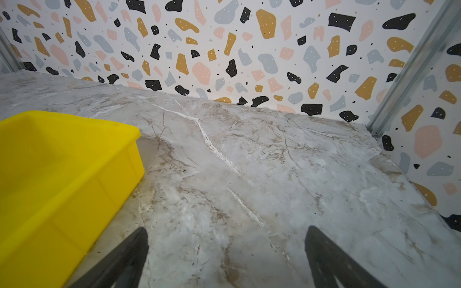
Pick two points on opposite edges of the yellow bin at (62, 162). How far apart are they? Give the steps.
Physical size ≈ 18.6 cm
Opposite edges: (72, 115), (72, 273)
Size in the image = 273 − 115 = 158 px
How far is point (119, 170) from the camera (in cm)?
19.4
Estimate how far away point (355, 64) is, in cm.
38.6
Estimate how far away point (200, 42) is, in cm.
42.9
